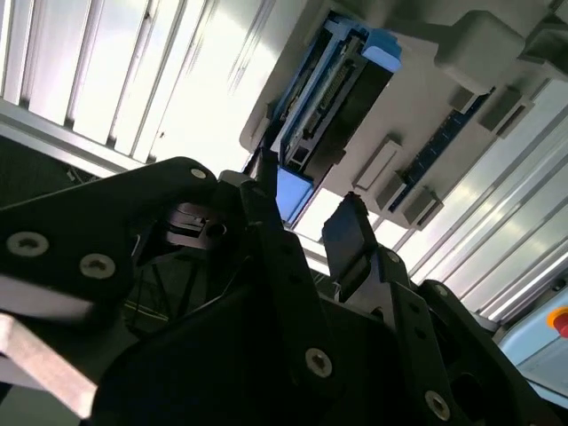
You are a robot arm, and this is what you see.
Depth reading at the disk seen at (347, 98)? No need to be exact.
Approximately 163 mm.
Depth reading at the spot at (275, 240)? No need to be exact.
Approximately 90 mm.
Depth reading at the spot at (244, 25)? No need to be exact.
Approximately 286 mm.
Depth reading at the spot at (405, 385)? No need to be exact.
Approximately 69 mm.
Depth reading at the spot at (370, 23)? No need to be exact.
Approximately 277 mm.
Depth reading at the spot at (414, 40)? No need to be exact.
Approximately 216 mm.
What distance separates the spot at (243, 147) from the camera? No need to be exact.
Approximately 333 mm.
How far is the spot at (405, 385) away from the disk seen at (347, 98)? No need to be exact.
Approximately 128 mm.
